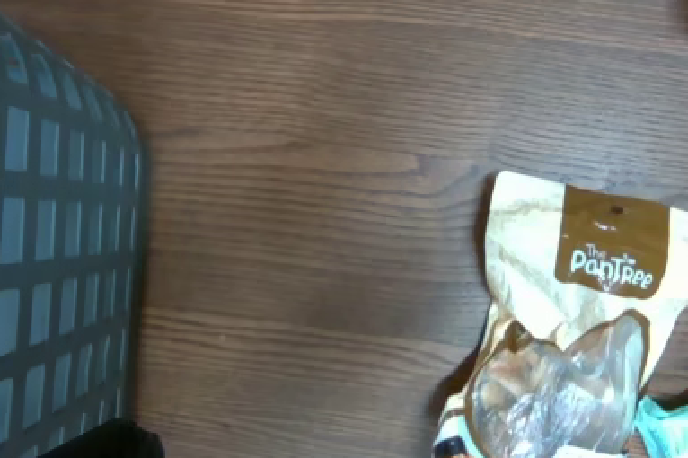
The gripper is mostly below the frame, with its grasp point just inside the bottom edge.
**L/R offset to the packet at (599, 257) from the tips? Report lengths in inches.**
right by 3.9

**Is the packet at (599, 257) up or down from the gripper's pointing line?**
down

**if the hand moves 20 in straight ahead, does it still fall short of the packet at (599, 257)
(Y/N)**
N

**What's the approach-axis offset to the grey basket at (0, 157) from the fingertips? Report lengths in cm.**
13.8

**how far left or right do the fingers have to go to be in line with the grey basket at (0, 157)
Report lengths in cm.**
left by 16.0

